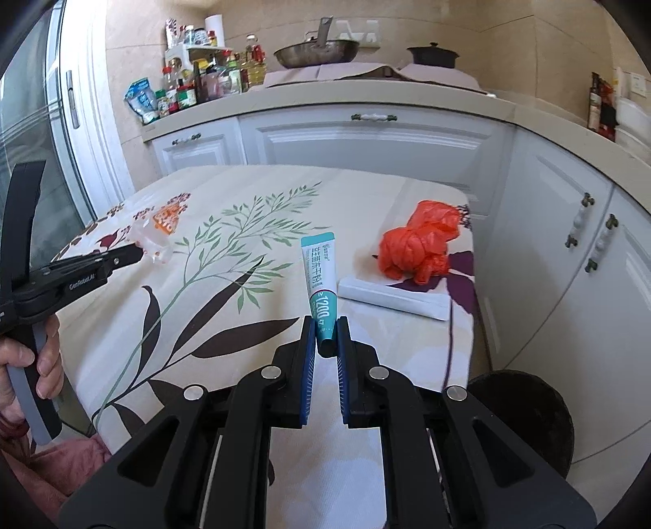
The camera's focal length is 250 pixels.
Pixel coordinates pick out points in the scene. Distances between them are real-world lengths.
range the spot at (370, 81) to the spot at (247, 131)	38.1 cm
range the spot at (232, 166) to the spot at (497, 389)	72.5 cm
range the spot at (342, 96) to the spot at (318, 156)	19.3 cm
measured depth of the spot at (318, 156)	67.4 cm
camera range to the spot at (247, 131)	65.0 cm
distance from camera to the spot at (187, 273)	25.3 cm
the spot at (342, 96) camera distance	53.8 cm
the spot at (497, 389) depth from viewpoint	30.2 cm
